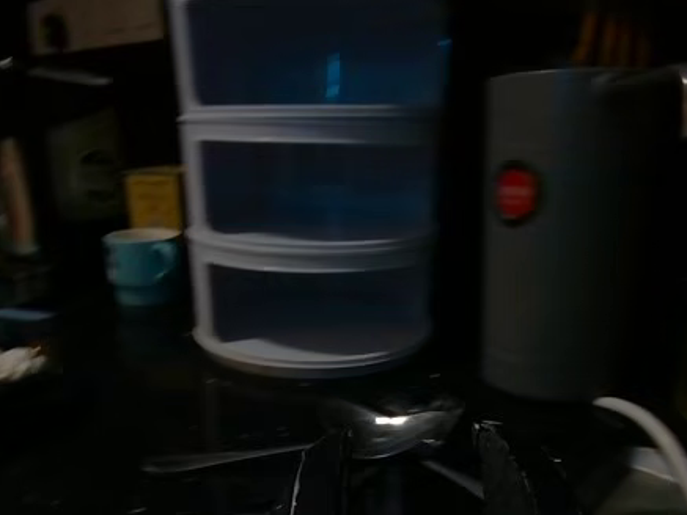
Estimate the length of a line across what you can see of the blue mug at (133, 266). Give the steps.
Actual size ≈ 8.3 cm
Edge pixels: (107, 266), (178, 266)
Apparent size = 178 - 107 = 71 px
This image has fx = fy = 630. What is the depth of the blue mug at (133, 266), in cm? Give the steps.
Distance = focal length × actual size / apparent size = 630 × 8.3 / 71 = 73.6 cm
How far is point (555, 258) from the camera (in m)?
0.450
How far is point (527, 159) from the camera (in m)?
0.442
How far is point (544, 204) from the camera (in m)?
0.441
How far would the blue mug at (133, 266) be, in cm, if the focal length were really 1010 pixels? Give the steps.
Distance = focal length × actual size / apparent size = 1010 × 8.3 / 71 = 118.1 cm
